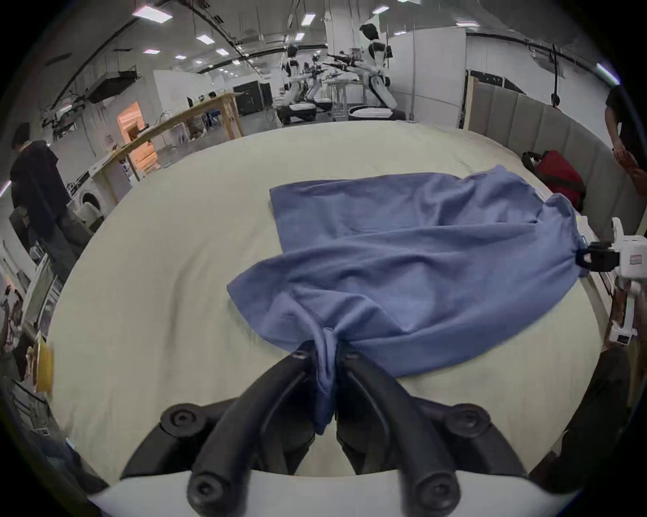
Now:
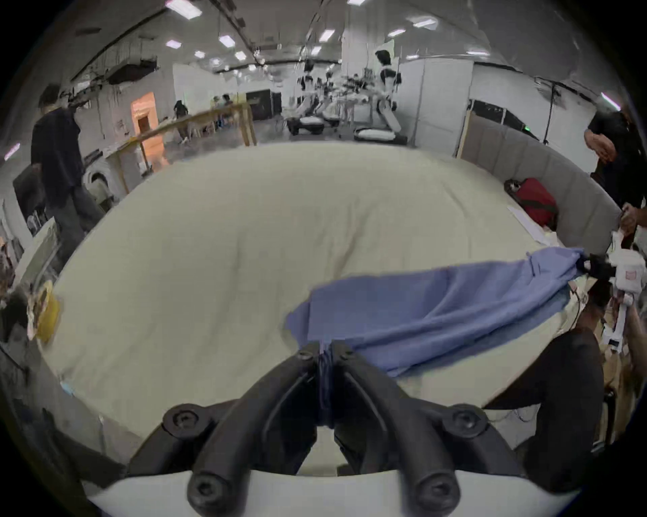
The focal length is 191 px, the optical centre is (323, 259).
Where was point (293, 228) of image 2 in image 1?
[253, 261]
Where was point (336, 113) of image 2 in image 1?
[327, 97]
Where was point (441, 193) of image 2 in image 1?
[464, 174]
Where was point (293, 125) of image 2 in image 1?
[283, 113]
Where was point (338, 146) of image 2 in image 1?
[328, 128]
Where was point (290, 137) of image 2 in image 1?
[282, 126]
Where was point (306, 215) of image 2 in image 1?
[275, 233]
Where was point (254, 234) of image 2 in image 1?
[202, 276]
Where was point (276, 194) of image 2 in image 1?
[240, 203]
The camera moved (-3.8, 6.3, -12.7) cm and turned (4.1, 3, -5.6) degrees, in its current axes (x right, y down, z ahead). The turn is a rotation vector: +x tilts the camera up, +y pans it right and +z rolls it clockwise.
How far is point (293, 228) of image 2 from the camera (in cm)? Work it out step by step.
Same point in image 1: (253, 261)
Lens distortion: small
Corrected for the turn = (253, 261) rotated by (-4.1, -3, 5.6) degrees = (241, 267)
Disparity in x = 241 − 293 = -52 px
Pixels from centre = 241 − 323 = -82 px
Depth = (focal length × move right − pixels from centre × move ahead) / disparity = (191 × (-3.8) − (-82) × (-12.7)) / (-52) = (-725.8 − 1041.4) / (-52) = -1767.2 / (-52) = 34.0 cm
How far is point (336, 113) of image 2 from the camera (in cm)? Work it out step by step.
Same point in image 1: (327, 97)
Lens distortion: too large to triangulate
Estimated depth ≈ 387.8 cm
